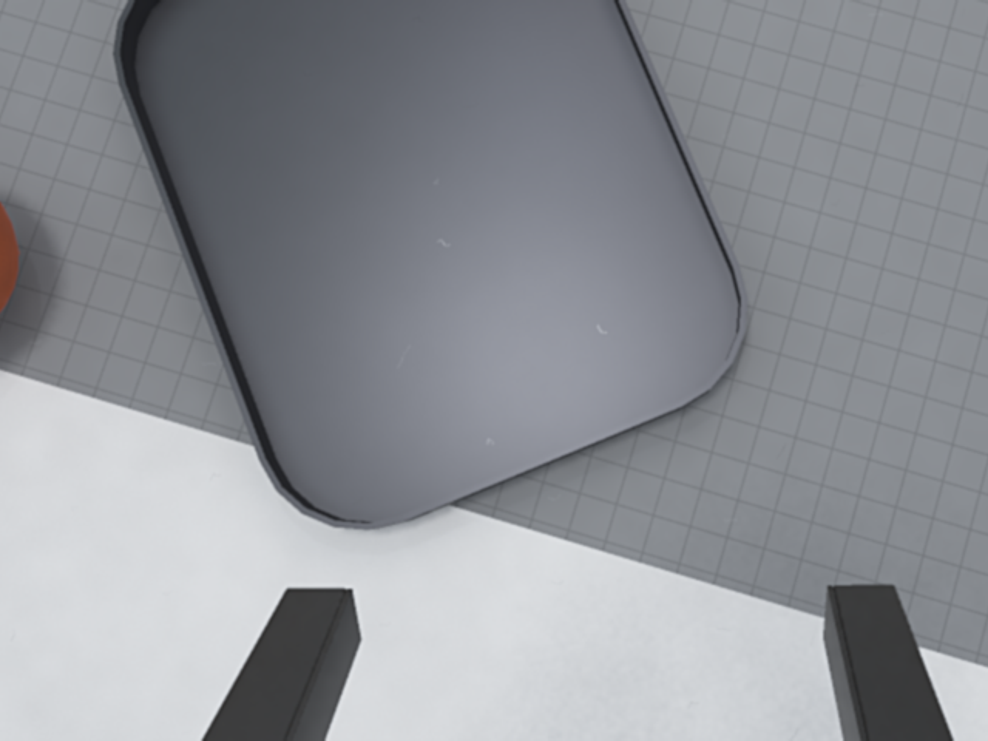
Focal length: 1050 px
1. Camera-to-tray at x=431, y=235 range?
Around 14.3 inches.
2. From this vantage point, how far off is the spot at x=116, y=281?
Around 14.3 inches.
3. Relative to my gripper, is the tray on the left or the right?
Left.
